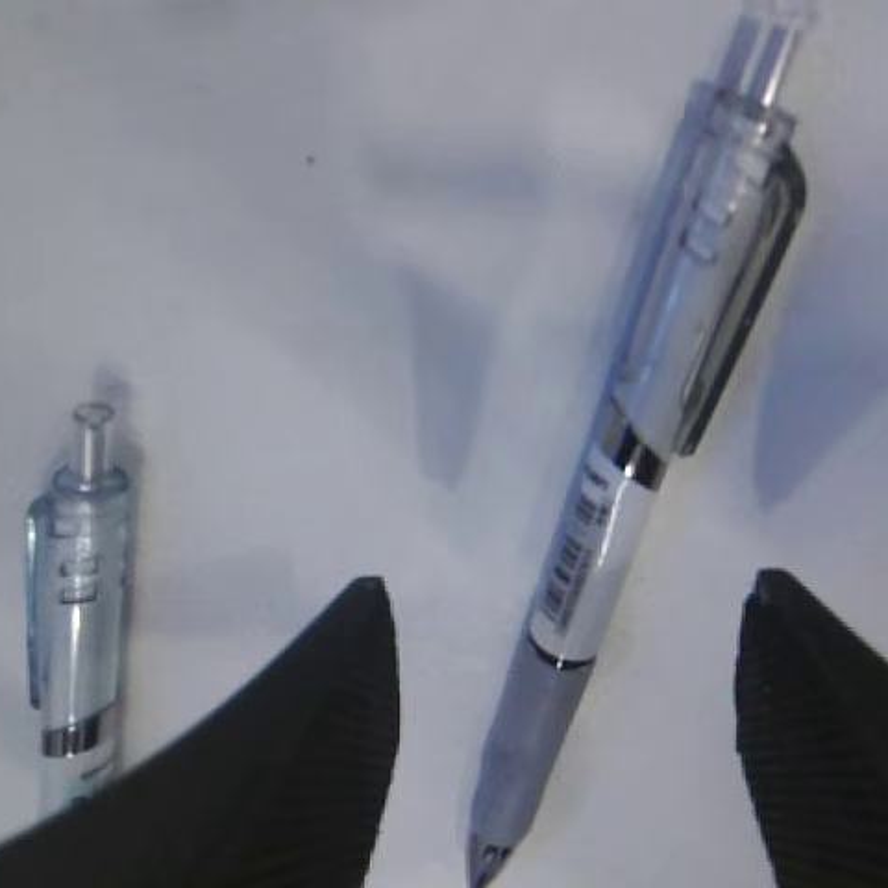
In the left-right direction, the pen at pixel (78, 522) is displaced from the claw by 0.072 m left.
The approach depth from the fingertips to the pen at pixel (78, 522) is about 0.020 m.
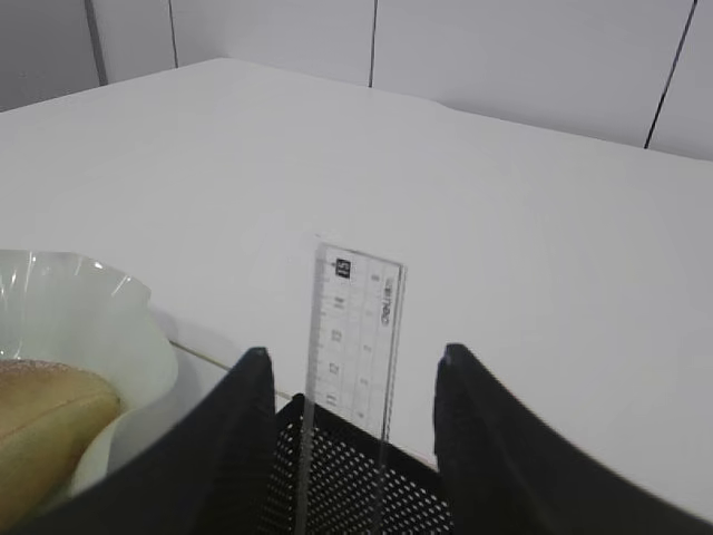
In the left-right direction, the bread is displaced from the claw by 0.123 m left.
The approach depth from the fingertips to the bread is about 0.086 m.
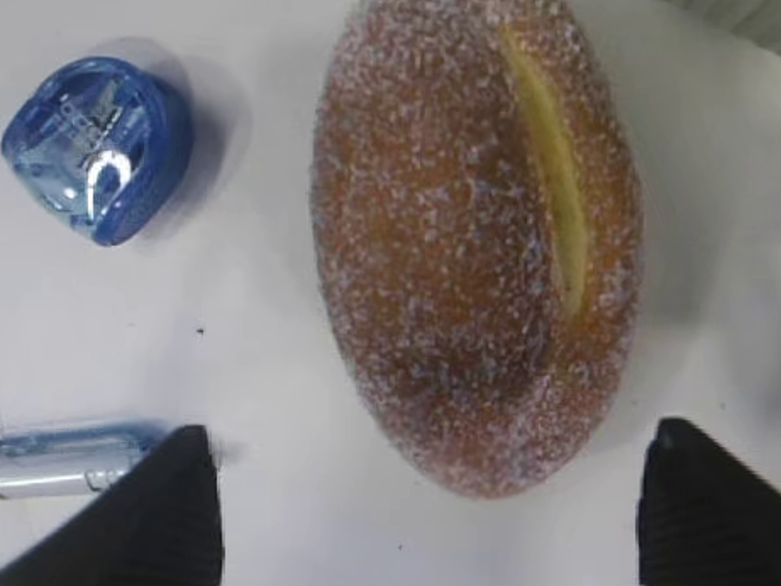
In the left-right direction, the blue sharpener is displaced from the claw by 0.073 m left.
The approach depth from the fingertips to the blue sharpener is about 0.090 m.
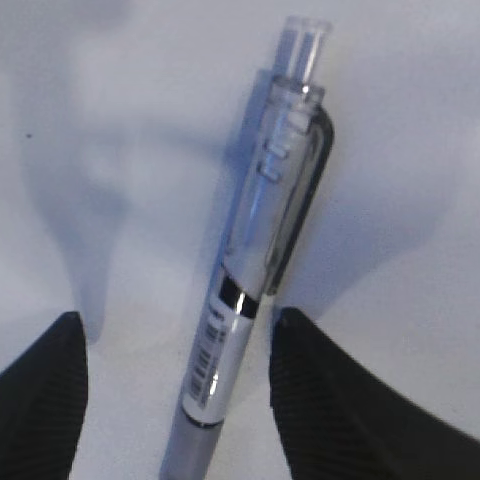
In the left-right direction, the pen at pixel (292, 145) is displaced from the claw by 0.023 m right.
